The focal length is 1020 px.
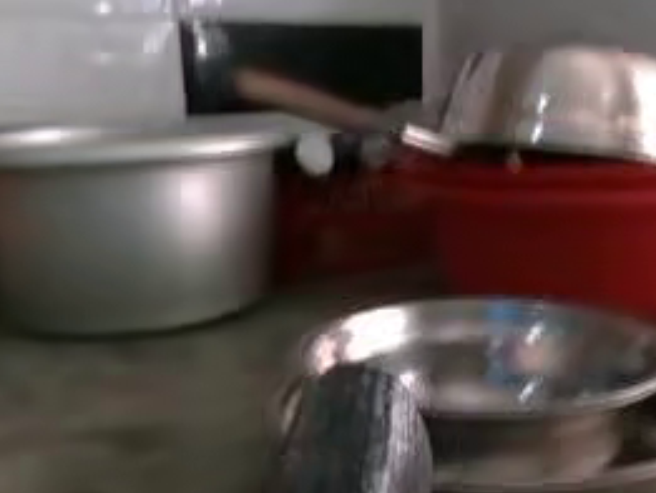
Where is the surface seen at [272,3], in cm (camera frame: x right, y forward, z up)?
(-5.1, 105.8, 24.0)

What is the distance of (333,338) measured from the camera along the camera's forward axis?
460mm

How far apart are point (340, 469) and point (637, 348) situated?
376mm

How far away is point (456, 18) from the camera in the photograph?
1128 mm

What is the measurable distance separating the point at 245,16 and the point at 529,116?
1.499 ft

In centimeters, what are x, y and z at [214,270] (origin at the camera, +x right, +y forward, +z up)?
(-7.1, 68.3, -1.7)

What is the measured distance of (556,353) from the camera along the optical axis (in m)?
0.461

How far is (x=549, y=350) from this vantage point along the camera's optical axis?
0.463 meters

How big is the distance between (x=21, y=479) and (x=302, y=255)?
41.8cm

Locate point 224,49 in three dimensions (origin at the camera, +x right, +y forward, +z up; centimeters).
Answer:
(-9.6, 104.2, 19.1)

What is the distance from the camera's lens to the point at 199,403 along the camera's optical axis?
53.4cm

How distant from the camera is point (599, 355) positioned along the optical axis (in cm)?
44.4

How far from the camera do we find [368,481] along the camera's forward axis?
76mm

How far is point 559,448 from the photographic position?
361 mm

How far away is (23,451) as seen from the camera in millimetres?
481
